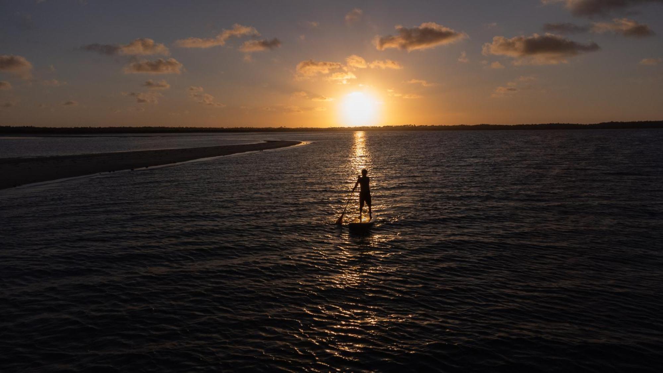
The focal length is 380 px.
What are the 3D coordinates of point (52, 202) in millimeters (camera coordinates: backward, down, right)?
(-29953, 1278, -21973)

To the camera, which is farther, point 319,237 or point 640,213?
point 640,213

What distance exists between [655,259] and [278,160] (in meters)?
60.8

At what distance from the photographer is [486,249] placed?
18.7 meters

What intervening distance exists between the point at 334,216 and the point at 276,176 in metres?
23.3

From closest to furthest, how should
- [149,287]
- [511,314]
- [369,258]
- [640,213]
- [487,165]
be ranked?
1. [511,314]
2. [149,287]
3. [369,258]
4. [640,213]
5. [487,165]

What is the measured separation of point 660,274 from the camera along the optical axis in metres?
15.4

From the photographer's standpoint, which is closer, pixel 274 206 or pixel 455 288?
pixel 455 288

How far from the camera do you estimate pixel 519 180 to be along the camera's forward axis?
43.2 metres

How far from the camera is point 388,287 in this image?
1405cm

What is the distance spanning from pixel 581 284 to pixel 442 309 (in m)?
6.16

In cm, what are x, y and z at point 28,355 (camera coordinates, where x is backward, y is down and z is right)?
(-967, 429, -769)

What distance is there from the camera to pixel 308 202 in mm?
31328

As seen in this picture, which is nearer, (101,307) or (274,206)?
(101,307)

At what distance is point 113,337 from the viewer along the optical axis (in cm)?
1065

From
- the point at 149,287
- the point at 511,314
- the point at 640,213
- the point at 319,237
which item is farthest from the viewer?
the point at 640,213

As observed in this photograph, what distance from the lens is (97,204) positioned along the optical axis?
97.6 feet

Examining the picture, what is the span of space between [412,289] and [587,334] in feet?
17.4

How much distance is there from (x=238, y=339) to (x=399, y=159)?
69.5 metres

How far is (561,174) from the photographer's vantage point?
158ft

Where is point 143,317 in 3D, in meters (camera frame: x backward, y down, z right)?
(-11.81, 4.07, -5.83)

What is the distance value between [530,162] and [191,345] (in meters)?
67.0

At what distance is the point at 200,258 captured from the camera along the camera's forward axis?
57.0ft
